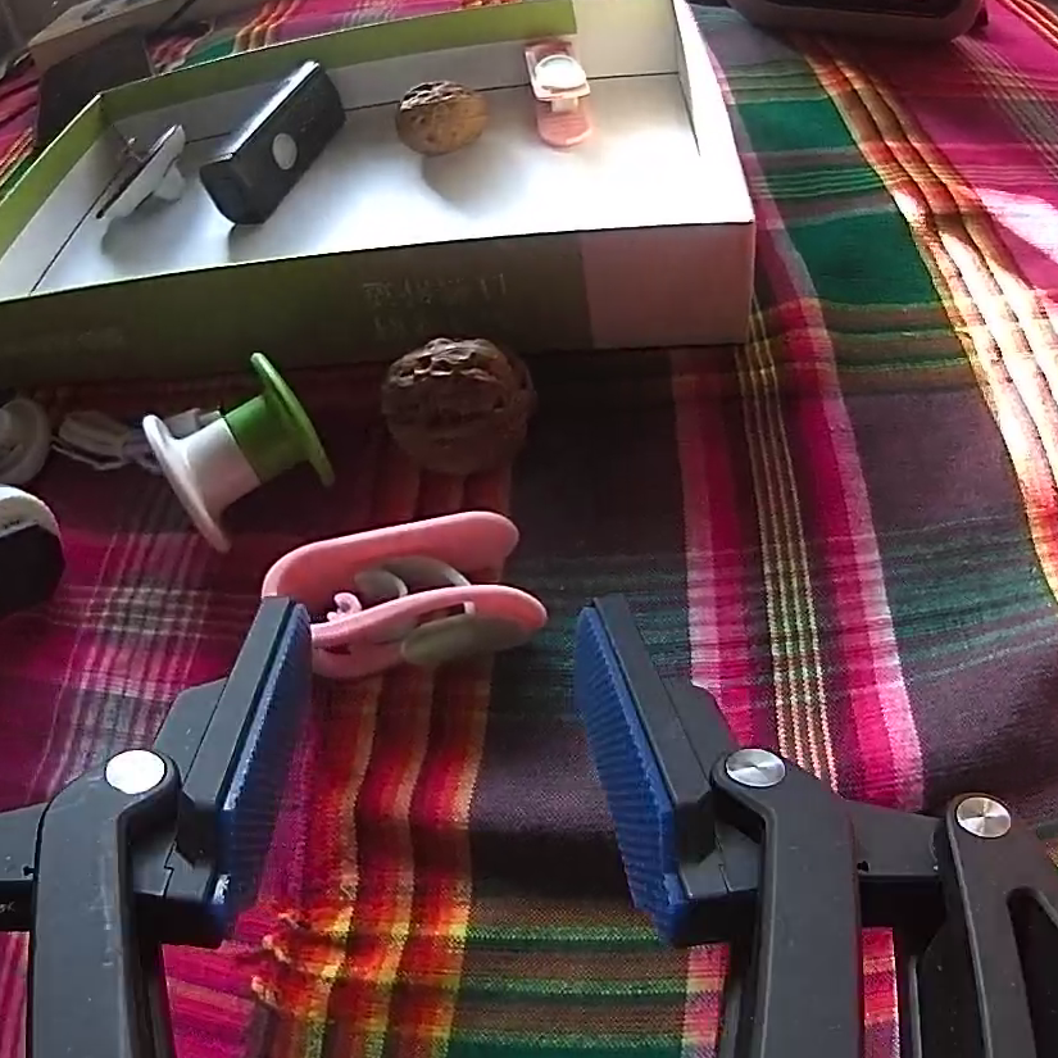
In a NumPy image array indexed as img[row, col] with row 0 at the top, is the row index of the walnut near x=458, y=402 larger than that of the pink clip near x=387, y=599?

no

Plotting raw top-origin pixel (x, y) centers on a standard y-up chart, which point sits nearer the chart's bottom, the walnut or the pink clip?

the walnut

